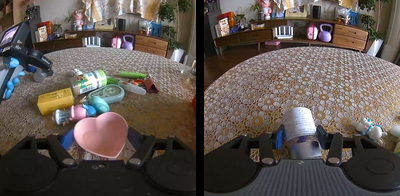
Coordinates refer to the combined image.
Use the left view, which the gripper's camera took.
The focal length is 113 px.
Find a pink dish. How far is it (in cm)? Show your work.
Location: (100, 139)
Opposite edges: (75, 125), (126, 139)
Span in the image = sqrt((126 - 75)**2 + (139 - 125)**2) = 53 px
True span ~ 6.4 cm
Depth = focal length * true span / span in the image = 113 * 6.4 / 53 = 13.6 cm
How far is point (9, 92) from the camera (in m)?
0.175
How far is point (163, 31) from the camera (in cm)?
132.3
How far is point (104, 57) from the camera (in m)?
0.441
